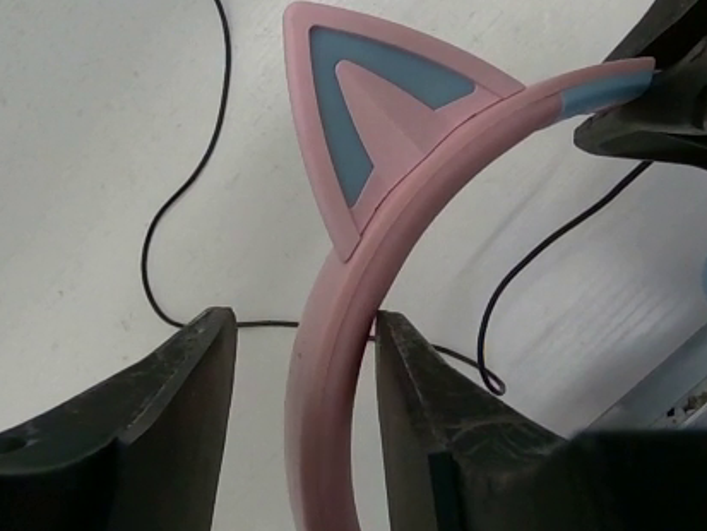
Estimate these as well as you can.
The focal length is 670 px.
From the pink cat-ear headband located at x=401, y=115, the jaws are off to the left as seen in the photo.
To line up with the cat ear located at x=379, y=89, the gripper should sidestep right.
